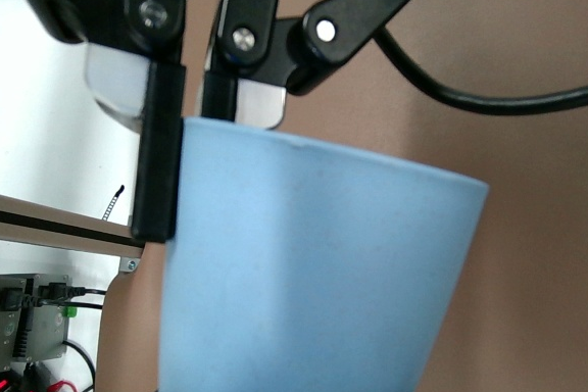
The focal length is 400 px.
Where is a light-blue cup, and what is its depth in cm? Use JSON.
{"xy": [315, 253], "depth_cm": 7.5}
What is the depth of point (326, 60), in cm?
9.9
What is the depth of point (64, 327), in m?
0.580
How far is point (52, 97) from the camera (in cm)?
65.2
